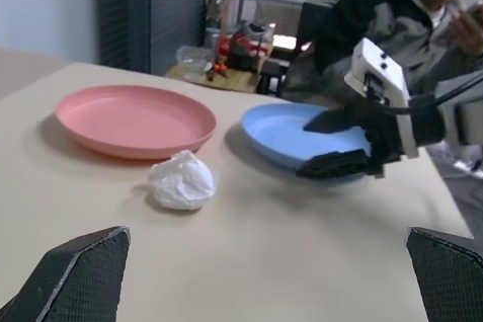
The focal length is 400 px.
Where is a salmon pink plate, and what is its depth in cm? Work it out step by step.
Pixel: (124, 122)
Edges: (56, 117), (215, 127)
Span in the image = sqrt((215 - 56)**2 + (127 - 117)**2) = 159 px
Actual span ~ 18.5 cm
Distance from the camera = focal length * actual span / span in the image = 400 * 18.5 / 159 = 46.5 cm
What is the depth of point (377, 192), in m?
0.450
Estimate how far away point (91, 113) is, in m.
0.501
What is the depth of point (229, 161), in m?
0.465
